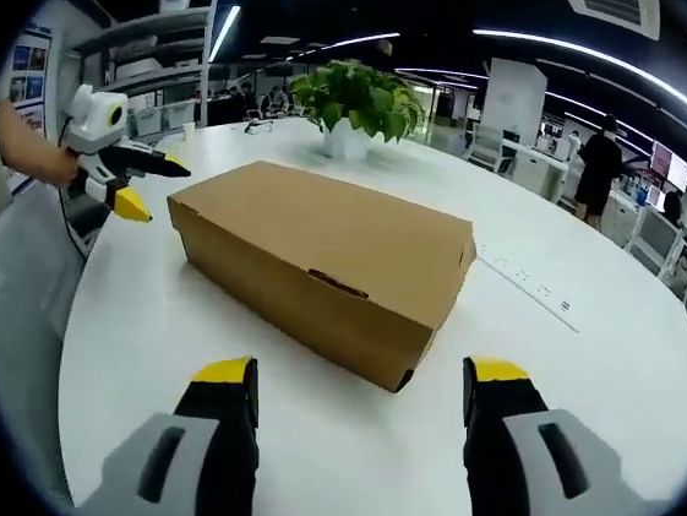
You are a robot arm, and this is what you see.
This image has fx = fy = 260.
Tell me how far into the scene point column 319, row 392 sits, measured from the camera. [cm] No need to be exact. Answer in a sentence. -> By my estimate, point column 319, row 392 is 18 centimetres from the camera.
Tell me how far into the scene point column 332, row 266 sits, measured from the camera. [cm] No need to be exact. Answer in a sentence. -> By my estimate, point column 332, row 266 is 16 centimetres from the camera.
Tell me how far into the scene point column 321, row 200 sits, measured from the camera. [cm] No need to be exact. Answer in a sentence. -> By my estimate, point column 321, row 200 is 24 centimetres from the camera.
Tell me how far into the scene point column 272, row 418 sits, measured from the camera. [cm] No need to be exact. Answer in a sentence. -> By my estimate, point column 272, row 418 is 16 centimetres from the camera.
